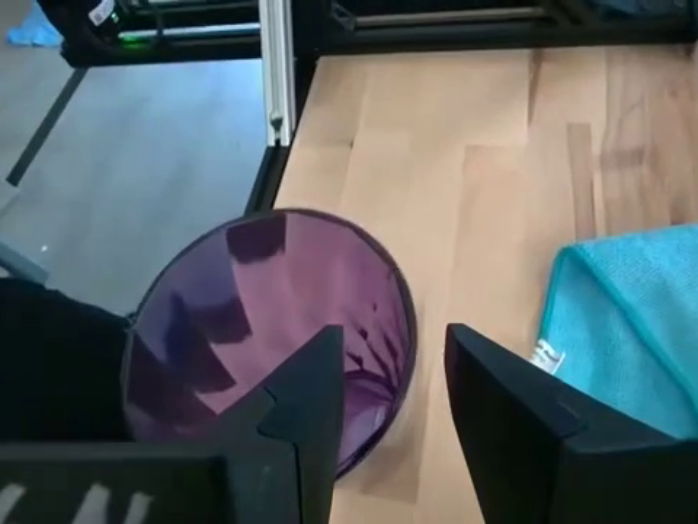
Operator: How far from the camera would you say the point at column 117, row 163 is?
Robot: About 1.700 m.
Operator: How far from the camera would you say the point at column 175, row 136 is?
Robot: About 1.706 m.
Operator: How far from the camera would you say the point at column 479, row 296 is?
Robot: About 0.300 m.
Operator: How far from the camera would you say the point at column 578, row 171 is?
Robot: About 0.328 m.
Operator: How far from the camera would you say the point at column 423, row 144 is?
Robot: About 0.366 m.
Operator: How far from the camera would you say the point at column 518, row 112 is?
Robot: About 0.361 m.
